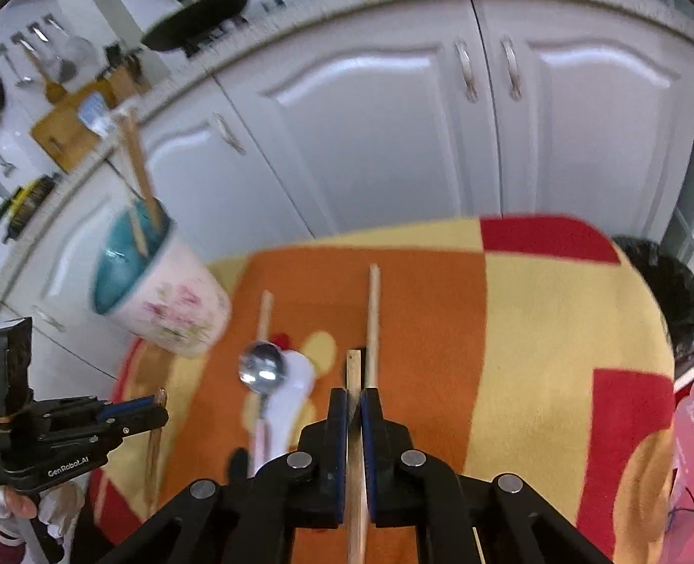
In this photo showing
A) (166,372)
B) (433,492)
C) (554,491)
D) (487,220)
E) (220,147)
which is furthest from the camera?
(220,147)

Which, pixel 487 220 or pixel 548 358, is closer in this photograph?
pixel 548 358

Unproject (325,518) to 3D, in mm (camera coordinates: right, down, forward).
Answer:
(-5, 57, 59)

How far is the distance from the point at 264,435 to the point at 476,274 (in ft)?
0.687

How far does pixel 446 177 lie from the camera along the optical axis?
1.794 ft

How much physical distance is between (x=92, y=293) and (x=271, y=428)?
23.2 cm

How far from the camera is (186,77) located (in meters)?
0.415

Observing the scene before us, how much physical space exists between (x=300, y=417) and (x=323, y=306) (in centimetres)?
10.0

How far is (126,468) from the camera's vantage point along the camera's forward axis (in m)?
0.237

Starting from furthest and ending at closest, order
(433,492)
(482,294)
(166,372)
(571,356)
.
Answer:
(166,372) > (482,294) > (571,356) > (433,492)

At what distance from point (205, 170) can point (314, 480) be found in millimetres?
721

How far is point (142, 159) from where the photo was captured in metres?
0.233

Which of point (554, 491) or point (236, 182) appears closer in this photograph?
point (554, 491)

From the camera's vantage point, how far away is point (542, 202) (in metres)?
0.519

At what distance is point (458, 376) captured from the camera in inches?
7.63

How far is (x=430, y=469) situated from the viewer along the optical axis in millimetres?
69

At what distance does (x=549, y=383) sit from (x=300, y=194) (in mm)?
608

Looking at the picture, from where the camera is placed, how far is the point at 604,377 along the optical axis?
14.8 centimetres

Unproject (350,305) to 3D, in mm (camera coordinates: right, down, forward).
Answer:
(3, 20, 265)

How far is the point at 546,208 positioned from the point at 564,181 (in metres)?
0.078

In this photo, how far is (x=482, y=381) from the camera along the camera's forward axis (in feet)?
0.607

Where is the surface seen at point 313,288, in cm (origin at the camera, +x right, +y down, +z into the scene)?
(-3.2, 0.6, 29.4)

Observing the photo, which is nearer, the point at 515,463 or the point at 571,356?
the point at 515,463
